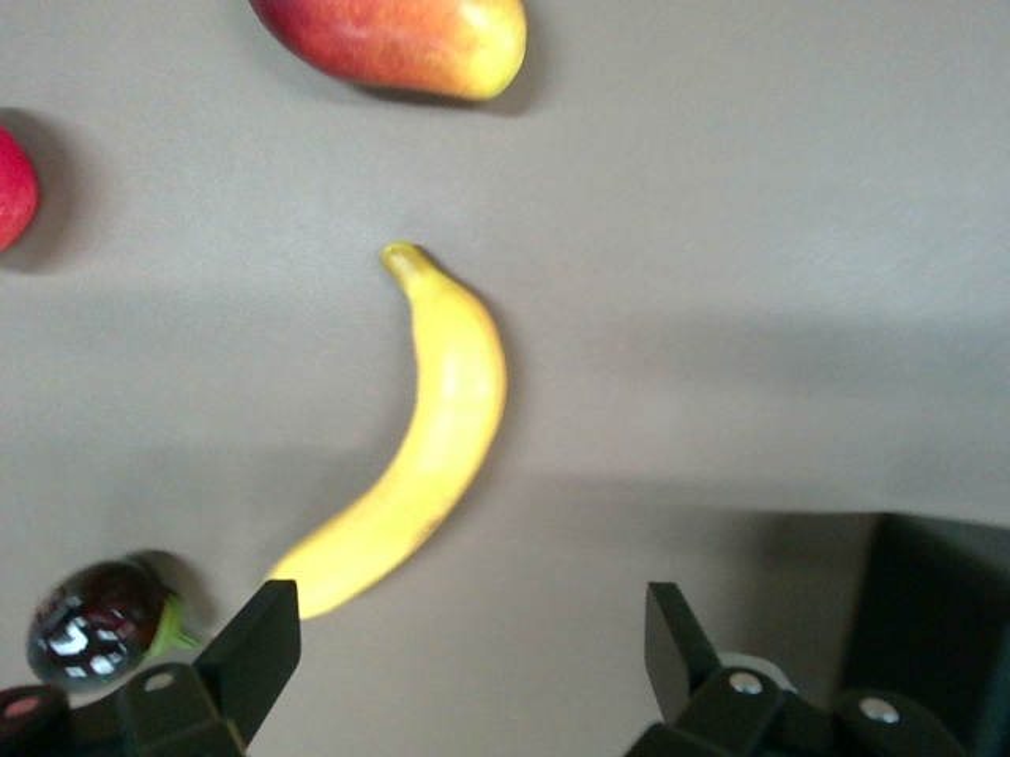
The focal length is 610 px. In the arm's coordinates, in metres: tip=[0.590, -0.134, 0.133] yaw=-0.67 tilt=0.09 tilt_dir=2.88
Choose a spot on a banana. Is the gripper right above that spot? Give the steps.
Banana: at (436, 442)
Going straight down, the gripper lands at: (511, 476)
Offset right in the image ≈ -0.029 m
Offset up in the image ≈ 0.027 m
Image right, in the arm's axes = (cos(yaw), sin(yaw)) = (cos(-0.67), sin(-0.67)) = (0.784, -0.621)
Image up, in the arm's axes = (-sin(yaw), cos(yaw)) = (0.621, 0.784)
Move = offset right · image right + offset up · image up = -0.029 · (0.784, -0.621) + 0.027 · (0.621, 0.784) = (-0.006, 0.039) m
Goal = tip + move = (0.590, -0.134) + (-0.006, 0.039) = (0.584, -0.095) m
Distance to move = √((-0.006)² + 0.039²) = 0.039 m
Lined up (within 0.02 m)? 0.039 ≥ 0.02, so no
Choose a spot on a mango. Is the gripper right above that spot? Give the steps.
Mango: at (395, 35)
Going straight down, the gripper lands at: (511, 476)
Offset right in the image ≈ -0.038 m
Offset up in the image ≈ 0.188 m
Image right, in the arm's axes = (cos(yaw), sin(yaw)) = (cos(-0.67), sin(-0.67)) = (0.784, -0.621)
Image up, in the arm's axes = (-sin(yaw), cos(yaw)) = (0.621, 0.784)
Move = offset right · image right + offset up · image up = -0.038 · (0.784, -0.621) + 0.188 · (0.621, 0.784) = (0.087, 0.171) m
Goal = tip + move = (0.590, -0.134) + (0.087, 0.171) = (0.677, 0.037) m
Distance to move = √(0.087² + 0.171²) = 0.192 m
Lined up (within 0.02 m)? 0.192 ≥ 0.02, so no
